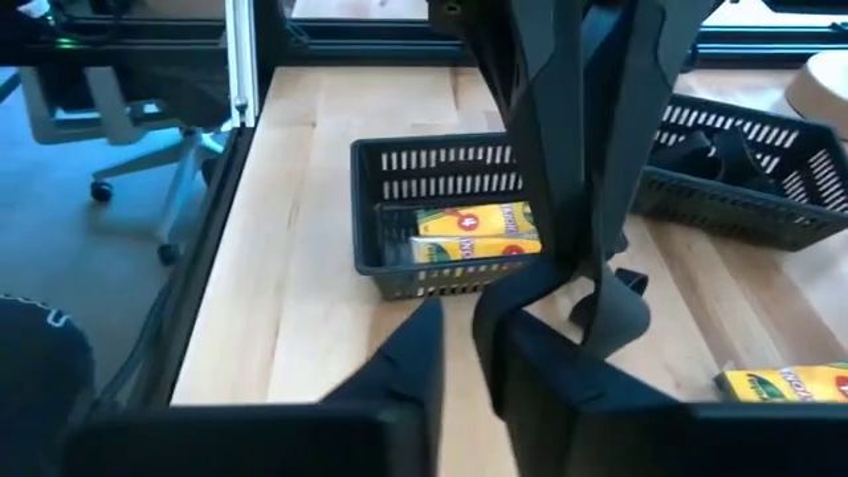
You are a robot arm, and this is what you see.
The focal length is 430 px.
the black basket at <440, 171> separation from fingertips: 8in
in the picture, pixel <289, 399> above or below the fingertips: below
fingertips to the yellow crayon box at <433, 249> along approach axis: 6in
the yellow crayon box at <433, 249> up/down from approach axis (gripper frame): down 2in
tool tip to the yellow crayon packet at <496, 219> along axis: 7in
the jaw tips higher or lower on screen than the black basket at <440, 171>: lower
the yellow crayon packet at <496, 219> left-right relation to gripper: right
